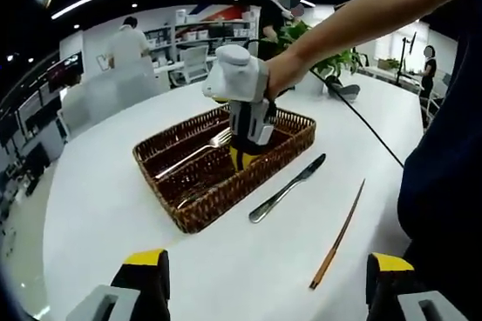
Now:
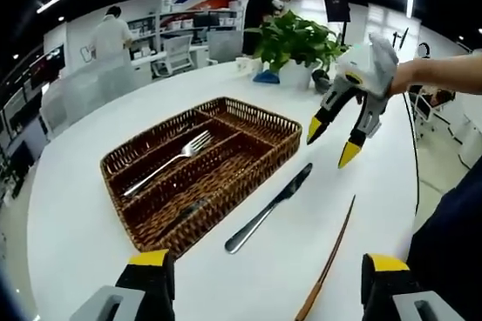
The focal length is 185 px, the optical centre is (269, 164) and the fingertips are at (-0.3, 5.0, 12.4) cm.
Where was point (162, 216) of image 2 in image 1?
[192, 192]
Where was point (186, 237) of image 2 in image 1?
[215, 206]
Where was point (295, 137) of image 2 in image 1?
[310, 129]
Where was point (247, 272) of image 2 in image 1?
[269, 238]
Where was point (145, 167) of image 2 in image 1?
[175, 154]
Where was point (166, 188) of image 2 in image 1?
[197, 168]
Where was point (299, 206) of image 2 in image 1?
[315, 186]
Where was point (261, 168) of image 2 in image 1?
[281, 153]
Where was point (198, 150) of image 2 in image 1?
[224, 142]
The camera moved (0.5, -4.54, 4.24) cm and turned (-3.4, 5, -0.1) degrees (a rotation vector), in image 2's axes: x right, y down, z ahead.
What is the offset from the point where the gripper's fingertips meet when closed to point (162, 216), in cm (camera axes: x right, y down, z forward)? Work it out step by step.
In image 1: (192, 192)
Lens distortion: too large to triangulate
Depth ≈ 23.0 cm
Right of the camera ≈ -15.8 cm
Down from the camera ≈ 7.6 cm
From the fingertips = (right, down, depth) - fingertips = (-15.8, 7.6, 23.0) - (-0.3, 5.0, 12.4) = (-15.5, 2.6, 10.6) cm
Between the fingers? no
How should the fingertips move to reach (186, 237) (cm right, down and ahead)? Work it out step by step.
In image 1: (215, 206)
Lens distortion: too large to triangulate
Depth ≈ 19.3 cm
Right of the camera ≈ -10.1 cm
Down from the camera ≈ 8.8 cm
From the fingertips = (right, down, depth) - fingertips = (-10.1, 8.8, 19.3) - (-0.3, 5.0, 12.4) = (-9.8, 3.8, 6.9) cm
Between the fingers? no
